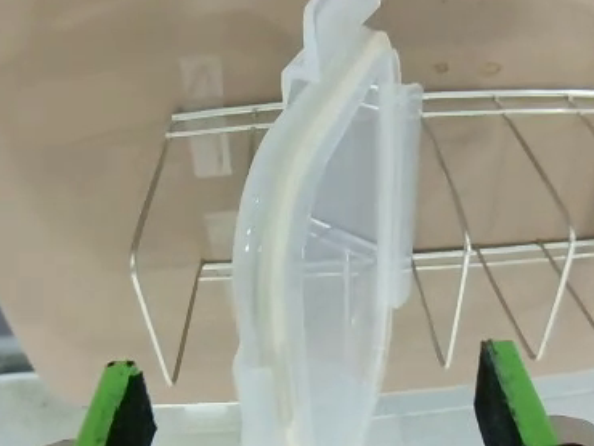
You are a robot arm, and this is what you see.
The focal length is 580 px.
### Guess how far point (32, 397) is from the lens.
154.5 cm

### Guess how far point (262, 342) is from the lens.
11.5 cm

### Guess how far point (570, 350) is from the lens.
34.7 cm

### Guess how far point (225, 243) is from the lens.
30.0 cm

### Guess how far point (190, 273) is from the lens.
31.2 cm

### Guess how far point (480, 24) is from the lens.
23.6 cm

